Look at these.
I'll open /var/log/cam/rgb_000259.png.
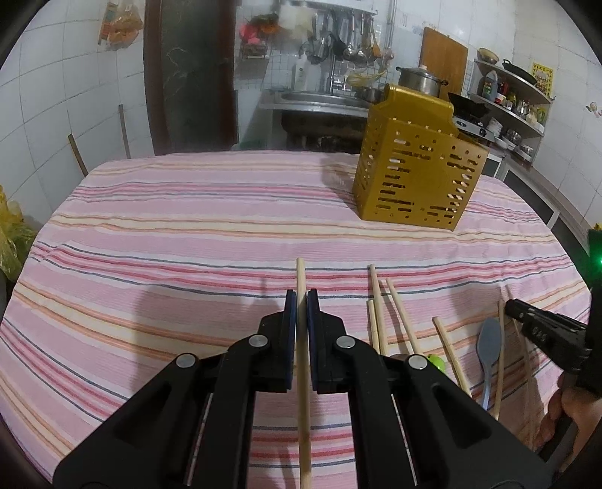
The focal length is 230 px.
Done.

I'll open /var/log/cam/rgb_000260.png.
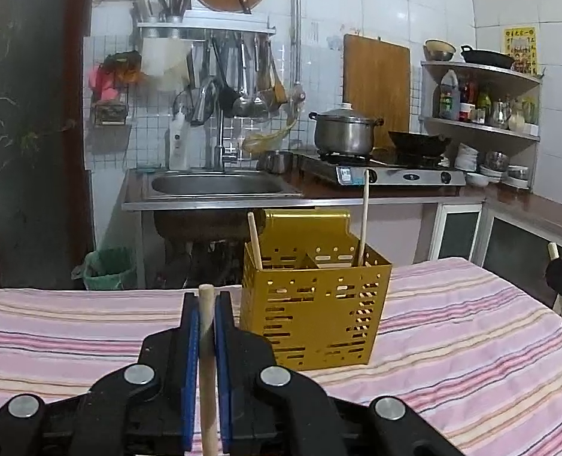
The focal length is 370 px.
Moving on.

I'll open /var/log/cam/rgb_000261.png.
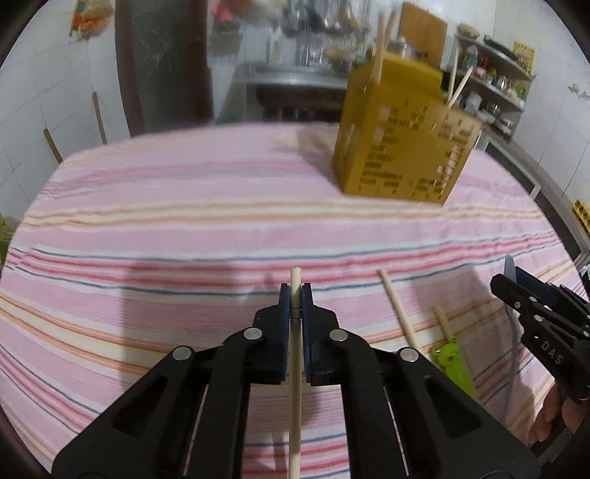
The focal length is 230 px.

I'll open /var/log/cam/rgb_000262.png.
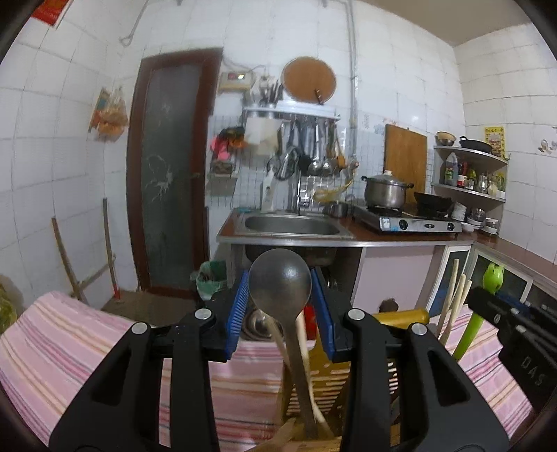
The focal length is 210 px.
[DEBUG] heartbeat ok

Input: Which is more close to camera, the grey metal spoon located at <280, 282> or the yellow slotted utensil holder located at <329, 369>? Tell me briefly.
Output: Closer: the grey metal spoon
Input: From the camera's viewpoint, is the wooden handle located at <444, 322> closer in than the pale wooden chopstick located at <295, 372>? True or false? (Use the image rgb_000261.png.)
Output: False
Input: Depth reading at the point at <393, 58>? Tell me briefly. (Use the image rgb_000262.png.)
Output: I'd estimate 118.3 centimeters.
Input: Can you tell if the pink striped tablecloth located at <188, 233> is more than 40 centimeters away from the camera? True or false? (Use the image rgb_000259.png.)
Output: False
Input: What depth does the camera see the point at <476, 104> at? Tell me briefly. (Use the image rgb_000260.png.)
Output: 182.8 centimeters.
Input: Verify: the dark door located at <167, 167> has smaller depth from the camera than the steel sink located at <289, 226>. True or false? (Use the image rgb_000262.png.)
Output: False
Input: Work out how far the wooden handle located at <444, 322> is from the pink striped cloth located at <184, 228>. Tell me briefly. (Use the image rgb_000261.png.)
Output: They're about 23.9 centimeters apart.
